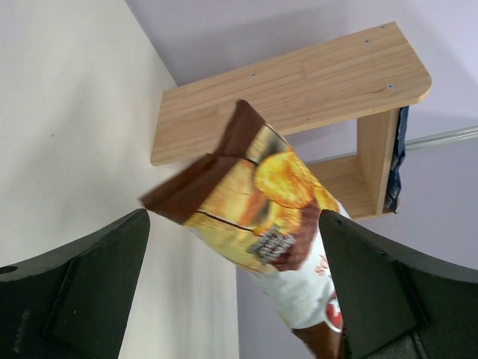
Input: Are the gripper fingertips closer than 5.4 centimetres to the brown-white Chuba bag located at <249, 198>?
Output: No
